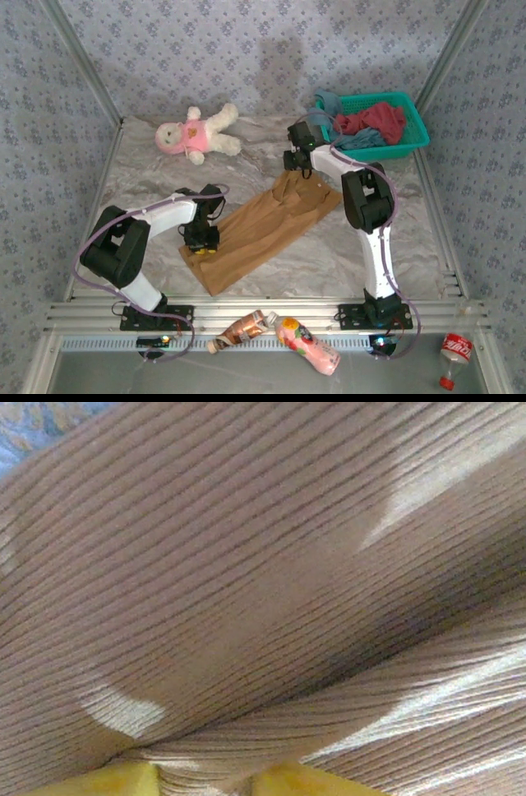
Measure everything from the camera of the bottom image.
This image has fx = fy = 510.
Depth estimate for the ribbed cloth @ [228, 540], please.
Answer:
Around 6.5 cm.
how much do i slide the jaws over and up or down so they're lined up on the ribbed cloth @ [228, 540]
Answer:
It needs 0.3 cm to the right and 5.0 cm up.
